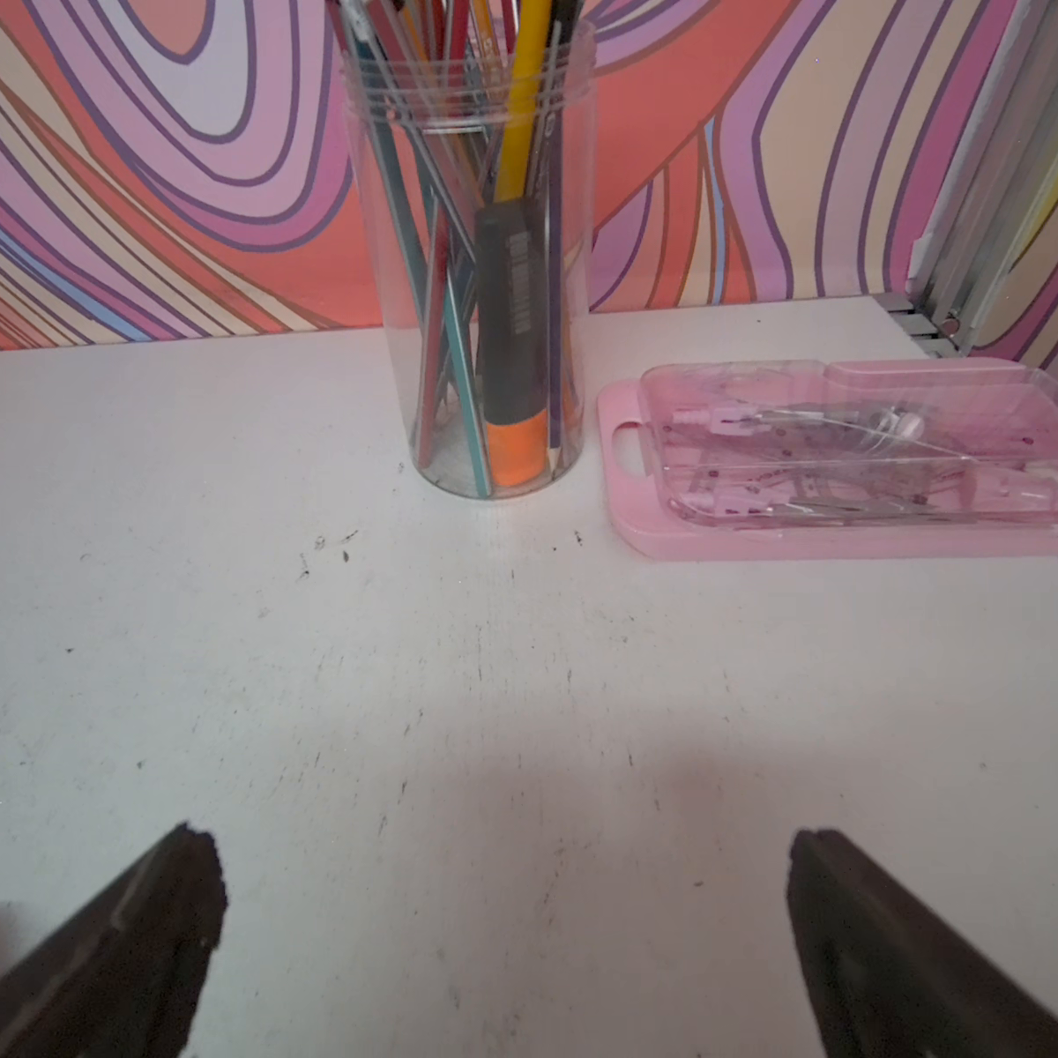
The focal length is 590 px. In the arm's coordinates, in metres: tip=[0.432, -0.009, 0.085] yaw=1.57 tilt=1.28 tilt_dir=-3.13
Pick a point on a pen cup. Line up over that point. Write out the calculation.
Pen cup: pixel (474, 274)
Going straight down, the gripper lands at: (528, 1002)
Offset right in the picture ≈ -0.017 m
Offset up in the picture ≈ 0.185 m
Picture right, in the arm's axes = (cos(yaw), sin(yaw)) = (cos(1.57), sin(1.57)) = (0.001, 1.000)
Picture up, in the arm's axes = (-sin(yaw), cos(yaw)) = (-1.000, 0.001)
Move = offset right × picture right + offset up × picture up = -0.017 × (0.001, 1.000) + 0.185 × (-1.000, 0.001) = (-0.185, -0.017) m
New position = tip + move = (0.432, -0.009) + (-0.185, -0.017) = (0.247, -0.026) m
Length of the move = √((-0.185)² + (-0.017)²) = 0.186 m
Already lined up (within 0.02 m)? 0.186 ≥ 0.02, so no
